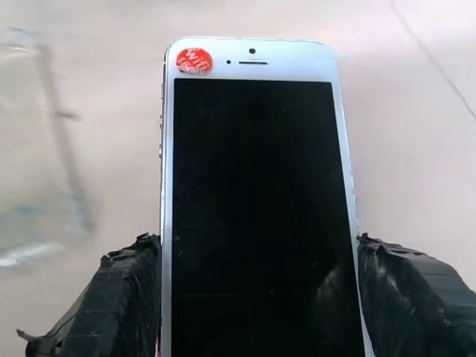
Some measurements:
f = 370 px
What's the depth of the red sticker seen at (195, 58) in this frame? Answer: Roughly 4.7in
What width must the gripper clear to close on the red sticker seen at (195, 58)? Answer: Roughly 0.4in
